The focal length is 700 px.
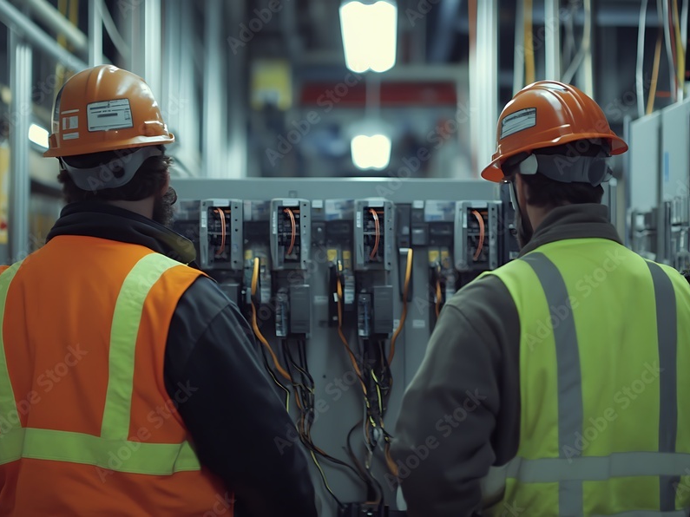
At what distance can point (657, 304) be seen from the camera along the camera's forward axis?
1506 mm

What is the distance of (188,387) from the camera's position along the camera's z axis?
1.41 m

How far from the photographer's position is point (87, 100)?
170 centimetres

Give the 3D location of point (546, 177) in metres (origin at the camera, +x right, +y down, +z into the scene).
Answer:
(0.47, -0.19, 1.63)

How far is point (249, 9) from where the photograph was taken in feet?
25.2

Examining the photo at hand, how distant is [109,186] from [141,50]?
2.71m

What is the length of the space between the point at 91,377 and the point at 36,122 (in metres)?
3.25

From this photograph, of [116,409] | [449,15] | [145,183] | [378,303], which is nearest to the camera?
[116,409]

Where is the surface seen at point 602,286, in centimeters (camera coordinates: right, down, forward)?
(55, 6, 149)

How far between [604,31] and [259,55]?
4021 millimetres

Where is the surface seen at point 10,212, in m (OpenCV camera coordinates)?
(-1.45, -0.20, 3.10)

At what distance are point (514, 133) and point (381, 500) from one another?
5.70 feet

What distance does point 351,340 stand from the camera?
2924 millimetres

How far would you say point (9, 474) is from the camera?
4.87 feet

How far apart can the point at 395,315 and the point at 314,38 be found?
6530 mm

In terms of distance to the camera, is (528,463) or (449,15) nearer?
(528,463)

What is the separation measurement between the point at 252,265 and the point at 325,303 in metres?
0.34

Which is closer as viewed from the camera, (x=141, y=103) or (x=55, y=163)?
(x=141, y=103)

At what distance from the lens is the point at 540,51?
25.9 feet

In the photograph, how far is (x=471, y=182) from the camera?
9.75 feet

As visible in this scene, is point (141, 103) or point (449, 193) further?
point (449, 193)

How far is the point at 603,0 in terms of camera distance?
6109mm

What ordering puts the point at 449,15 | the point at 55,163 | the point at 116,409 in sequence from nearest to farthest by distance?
the point at 116,409 < the point at 55,163 < the point at 449,15
